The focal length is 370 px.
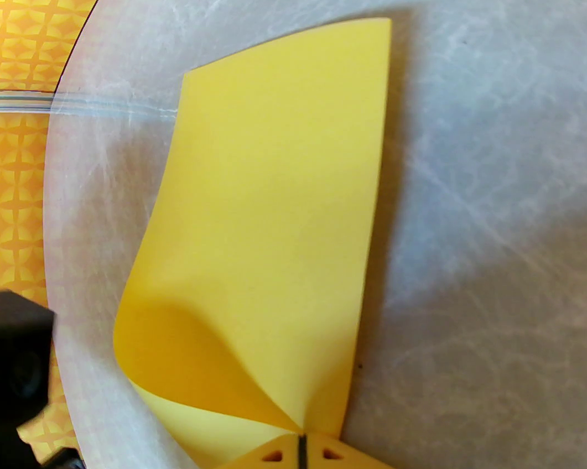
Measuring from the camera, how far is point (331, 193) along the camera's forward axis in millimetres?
82

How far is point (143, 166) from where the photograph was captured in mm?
166

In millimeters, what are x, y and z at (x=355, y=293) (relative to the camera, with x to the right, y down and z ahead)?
(13, 13, 78)

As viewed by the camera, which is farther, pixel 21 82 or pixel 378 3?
pixel 21 82

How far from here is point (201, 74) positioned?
122 millimetres

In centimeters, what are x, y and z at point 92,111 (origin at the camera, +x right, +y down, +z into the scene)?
(-16.6, -10.4, 25.9)

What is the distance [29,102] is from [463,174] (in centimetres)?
76.9

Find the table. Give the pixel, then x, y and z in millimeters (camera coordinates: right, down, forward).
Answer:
(489, 171), at (35, -12, 59)

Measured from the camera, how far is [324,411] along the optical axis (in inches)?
3.32

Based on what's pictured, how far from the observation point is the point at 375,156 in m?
0.07

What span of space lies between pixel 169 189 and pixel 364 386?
0.314ft

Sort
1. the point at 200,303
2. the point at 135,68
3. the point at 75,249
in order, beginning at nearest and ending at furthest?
the point at 200,303 → the point at 135,68 → the point at 75,249

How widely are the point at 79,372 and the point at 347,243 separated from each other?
15.19 inches

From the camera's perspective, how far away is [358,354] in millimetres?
80

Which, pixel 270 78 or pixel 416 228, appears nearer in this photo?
pixel 416 228

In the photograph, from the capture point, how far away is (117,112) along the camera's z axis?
204 mm

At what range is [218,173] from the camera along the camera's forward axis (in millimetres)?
108

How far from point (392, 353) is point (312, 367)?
2.2 centimetres
